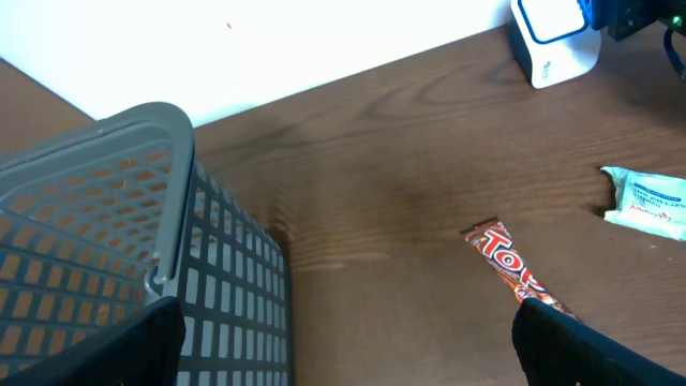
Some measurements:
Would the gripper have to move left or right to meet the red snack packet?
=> Right
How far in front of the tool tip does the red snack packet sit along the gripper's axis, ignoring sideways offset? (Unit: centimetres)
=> 28.3cm
